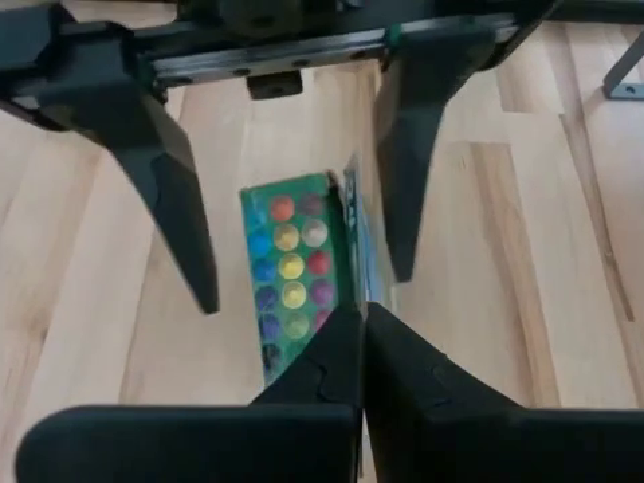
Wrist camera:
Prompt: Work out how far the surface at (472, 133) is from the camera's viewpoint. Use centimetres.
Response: I'd estimate 30.6 cm.

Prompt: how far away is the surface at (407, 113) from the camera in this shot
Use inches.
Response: About 5.3 in.

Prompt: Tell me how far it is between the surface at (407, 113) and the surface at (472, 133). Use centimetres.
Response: 19.2 cm

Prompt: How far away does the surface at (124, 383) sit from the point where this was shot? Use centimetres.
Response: Looks like 22.6 cm.

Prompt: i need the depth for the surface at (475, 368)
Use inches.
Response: It's 9.2 in away.

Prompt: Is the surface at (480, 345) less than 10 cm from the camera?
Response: no

